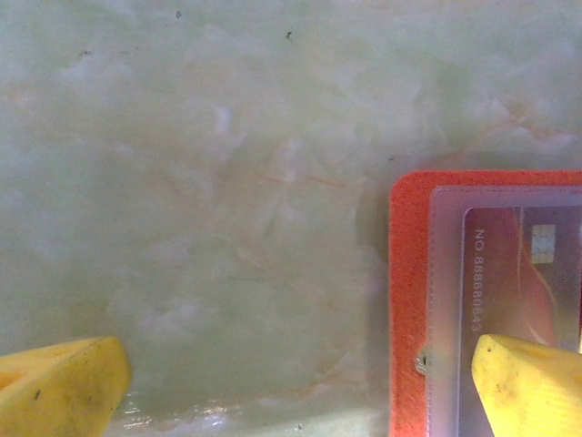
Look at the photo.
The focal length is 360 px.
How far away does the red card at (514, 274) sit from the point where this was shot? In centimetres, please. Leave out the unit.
9.8

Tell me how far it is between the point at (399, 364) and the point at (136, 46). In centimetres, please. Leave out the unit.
10.9

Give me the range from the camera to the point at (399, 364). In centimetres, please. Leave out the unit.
10.0

